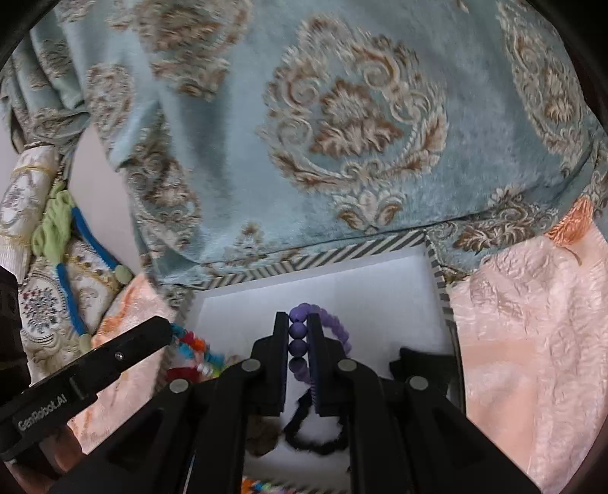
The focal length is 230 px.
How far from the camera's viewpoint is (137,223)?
382mm

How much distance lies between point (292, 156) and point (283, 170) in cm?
2.1

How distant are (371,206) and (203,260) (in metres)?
0.28

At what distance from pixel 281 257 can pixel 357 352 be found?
5.60 inches

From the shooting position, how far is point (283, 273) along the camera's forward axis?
279 mm

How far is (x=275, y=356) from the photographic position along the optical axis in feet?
0.28

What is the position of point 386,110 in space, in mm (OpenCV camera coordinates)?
(95, -152, 187)

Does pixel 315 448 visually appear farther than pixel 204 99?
No

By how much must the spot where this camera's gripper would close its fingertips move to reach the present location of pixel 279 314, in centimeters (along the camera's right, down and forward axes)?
(-0.8, -0.9, -1.3)

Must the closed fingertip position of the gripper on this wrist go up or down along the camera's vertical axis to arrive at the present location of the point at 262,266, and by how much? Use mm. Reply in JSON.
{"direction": "up", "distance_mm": 28}

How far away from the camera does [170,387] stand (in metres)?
0.06

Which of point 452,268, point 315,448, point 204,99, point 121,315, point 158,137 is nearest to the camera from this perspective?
point 315,448

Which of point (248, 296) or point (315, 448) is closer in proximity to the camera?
point (315, 448)

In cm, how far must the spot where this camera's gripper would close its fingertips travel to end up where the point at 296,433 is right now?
12.0

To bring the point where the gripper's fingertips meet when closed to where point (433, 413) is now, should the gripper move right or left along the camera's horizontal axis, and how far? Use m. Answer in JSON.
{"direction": "right", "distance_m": 0.043}

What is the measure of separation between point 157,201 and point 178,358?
26.0 cm

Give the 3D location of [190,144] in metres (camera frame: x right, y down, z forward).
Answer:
(-0.138, -0.154, 0.262)

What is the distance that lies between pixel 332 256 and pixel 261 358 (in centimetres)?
17.5

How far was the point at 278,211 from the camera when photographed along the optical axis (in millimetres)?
288

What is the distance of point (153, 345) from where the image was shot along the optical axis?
108 millimetres

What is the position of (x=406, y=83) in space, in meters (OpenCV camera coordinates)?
(0.113, -0.176, 0.162)

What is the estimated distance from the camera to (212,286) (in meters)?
0.32

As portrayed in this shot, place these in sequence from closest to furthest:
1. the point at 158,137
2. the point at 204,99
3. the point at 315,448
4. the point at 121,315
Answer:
the point at 315,448, the point at 204,99, the point at 158,137, the point at 121,315

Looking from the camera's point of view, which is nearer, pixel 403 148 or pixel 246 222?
pixel 403 148

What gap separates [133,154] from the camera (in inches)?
11.27

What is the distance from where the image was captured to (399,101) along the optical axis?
176 mm

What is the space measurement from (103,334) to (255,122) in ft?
1.95
